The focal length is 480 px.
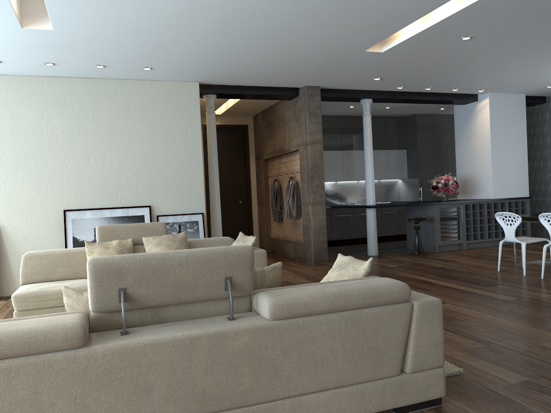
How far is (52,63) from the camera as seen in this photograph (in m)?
6.02

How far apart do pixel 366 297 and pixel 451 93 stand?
793 cm

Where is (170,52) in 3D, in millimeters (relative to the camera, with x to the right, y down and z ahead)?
(-1284, -1876, 5826)

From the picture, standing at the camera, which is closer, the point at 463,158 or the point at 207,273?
the point at 207,273

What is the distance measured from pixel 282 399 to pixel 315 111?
626 centimetres

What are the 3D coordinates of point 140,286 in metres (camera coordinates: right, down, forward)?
(-0.63, 0.37, 2.22)

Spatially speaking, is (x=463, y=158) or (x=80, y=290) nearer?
(x=80, y=290)

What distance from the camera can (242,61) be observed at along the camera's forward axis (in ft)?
20.7

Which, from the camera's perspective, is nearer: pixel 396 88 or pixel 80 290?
pixel 80 290

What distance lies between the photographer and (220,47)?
571 centimetres

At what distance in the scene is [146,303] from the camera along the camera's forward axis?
7.42 feet

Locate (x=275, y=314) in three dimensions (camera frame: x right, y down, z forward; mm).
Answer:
(-1, 511, 2259)

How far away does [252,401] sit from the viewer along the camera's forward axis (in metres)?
2.22

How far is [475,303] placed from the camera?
4.87m

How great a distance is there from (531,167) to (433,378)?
9.51 metres

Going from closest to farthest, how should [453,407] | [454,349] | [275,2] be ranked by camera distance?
[453,407], [454,349], [275,2]

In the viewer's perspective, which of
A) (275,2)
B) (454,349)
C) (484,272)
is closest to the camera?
(454,349)

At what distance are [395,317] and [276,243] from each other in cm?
718

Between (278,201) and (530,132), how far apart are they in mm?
5863

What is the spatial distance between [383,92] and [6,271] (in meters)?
6.76

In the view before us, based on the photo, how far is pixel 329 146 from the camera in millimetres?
11046

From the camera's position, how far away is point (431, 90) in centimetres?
878

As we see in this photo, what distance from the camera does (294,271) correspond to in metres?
7.47
